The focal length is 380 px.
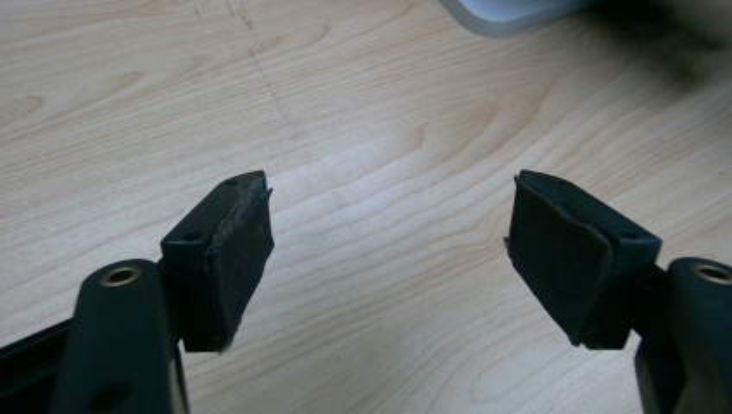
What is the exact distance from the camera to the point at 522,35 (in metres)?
0.262

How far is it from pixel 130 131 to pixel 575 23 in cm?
30.5

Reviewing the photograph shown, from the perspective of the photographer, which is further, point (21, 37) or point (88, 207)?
point (21, 37)

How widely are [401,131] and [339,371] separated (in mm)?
128

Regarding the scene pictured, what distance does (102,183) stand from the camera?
17.9 cm

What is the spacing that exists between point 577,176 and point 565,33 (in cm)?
12.5

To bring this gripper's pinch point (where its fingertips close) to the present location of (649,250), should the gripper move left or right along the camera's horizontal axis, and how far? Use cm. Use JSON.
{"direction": "right", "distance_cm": 4.8}

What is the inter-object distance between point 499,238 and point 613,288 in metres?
0.116

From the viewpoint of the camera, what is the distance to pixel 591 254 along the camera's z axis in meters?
0.074

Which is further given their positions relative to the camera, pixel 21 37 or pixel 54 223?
pixel 21 37

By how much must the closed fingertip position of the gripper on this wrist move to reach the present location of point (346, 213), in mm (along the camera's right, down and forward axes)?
(-15, 7, 77)

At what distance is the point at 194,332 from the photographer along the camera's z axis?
77 millimetres

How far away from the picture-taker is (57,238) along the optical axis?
164 millimetres

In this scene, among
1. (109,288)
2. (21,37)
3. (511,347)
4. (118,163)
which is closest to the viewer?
(109,288)

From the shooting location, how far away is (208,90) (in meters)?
0.211

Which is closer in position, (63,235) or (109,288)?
(109,288)

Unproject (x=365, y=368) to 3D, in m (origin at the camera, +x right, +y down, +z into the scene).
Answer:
(0.000, 0.066, 0.153)

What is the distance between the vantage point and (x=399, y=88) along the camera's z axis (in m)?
0.227

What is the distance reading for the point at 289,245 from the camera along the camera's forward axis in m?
0.174

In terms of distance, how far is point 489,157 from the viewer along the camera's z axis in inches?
8.24

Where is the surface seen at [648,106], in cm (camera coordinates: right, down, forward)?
(18.4, -6.6, 24.2)

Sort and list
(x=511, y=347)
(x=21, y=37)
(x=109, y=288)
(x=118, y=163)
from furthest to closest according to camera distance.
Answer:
(x=21, y=37) > (x=118, y=163) > (x=511, y=347) > (x=109, y=288)

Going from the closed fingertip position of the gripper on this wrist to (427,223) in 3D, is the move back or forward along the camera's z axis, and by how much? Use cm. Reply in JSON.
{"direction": "forward", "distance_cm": 7.9}

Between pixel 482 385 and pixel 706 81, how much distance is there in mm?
270

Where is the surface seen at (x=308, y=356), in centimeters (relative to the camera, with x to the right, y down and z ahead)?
(-2.4, 6.1, 15.3)

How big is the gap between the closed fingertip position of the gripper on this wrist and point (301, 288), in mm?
78

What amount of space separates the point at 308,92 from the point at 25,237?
15.1 centimetres
